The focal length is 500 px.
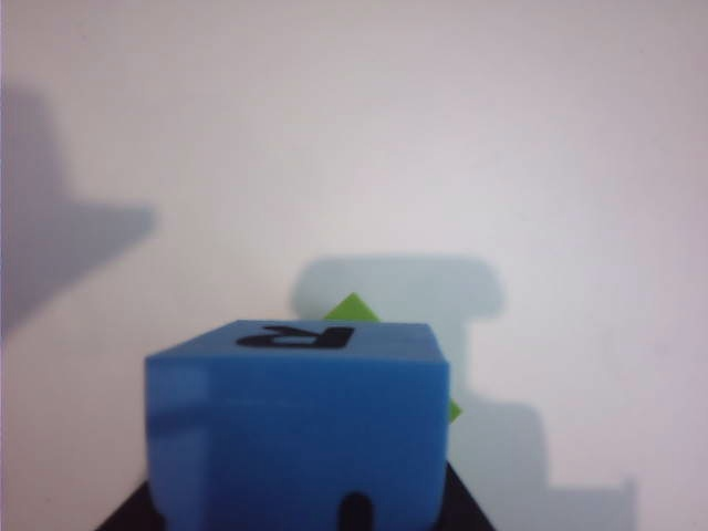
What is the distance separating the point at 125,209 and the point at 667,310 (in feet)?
0.76

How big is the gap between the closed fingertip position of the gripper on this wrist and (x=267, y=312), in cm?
11.9

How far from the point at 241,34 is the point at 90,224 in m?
0.11

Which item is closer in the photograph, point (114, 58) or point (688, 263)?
point (688, 263)

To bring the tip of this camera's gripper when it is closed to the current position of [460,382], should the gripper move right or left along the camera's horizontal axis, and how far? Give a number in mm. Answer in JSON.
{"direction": "right", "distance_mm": 48}

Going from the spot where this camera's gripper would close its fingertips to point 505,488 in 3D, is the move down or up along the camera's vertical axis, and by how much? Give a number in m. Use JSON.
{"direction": "down", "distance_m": 0.046}

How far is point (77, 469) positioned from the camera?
0.20 metres

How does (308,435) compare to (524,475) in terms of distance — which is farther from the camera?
(524,475)

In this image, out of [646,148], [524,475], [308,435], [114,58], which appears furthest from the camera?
[114,58]

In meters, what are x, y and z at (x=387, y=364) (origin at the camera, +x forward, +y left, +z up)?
(0.084, -0.005, -0.017)

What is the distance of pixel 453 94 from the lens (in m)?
0.23

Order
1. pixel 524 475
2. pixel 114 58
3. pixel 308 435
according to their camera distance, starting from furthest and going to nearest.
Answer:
pixel 114 58 → pixel 524 475 → pixel 308 435

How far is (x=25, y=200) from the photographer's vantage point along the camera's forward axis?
0.748ft

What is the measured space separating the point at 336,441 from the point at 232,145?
178 mm

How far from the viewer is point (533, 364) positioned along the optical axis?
19.8cm

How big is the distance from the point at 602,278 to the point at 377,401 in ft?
0.51

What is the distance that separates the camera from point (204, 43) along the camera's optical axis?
24.4 cm

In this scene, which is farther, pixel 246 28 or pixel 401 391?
pixel 246 28

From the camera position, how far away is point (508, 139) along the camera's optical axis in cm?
22.3

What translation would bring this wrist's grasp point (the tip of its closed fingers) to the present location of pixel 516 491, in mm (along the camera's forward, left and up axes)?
(91, -67, -47)

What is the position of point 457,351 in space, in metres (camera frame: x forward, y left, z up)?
(0.201, -0.039, -0.035)

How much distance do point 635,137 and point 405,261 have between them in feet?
0.38

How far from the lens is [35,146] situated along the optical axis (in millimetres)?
235

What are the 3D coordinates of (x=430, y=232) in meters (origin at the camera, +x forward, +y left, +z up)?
(0.214, -0.030, 0.013)

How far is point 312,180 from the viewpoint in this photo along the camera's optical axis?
0.732ft

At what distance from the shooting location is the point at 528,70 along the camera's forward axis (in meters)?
0.23
